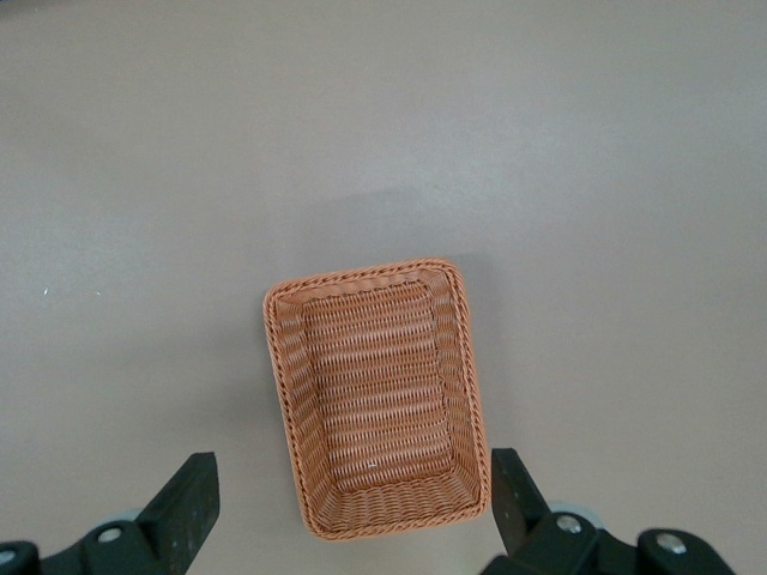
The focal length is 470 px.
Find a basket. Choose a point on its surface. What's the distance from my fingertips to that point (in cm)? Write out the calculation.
Where the fingertips would meet: pixel (355, 458), depth ≈ 16.4 cm
Basket: pixel (372, 352), depth ≈ 62.0 cm
Ahead = object depth - fingertip depth = 62.0 - 16.4 = 45.6 cm
Right of the fingertips ≈ -0.8 cm
Down from the fingertips ≈ 2.5 cm
Straight-line distance = sqrt(ahead^2 + right^2 + down^2) = sqrt(45.6^2 + (-0.8)^2 + 2.5^2) = 45.7 cm
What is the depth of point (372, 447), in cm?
63.4
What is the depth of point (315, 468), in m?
0.608
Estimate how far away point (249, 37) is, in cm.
58.1
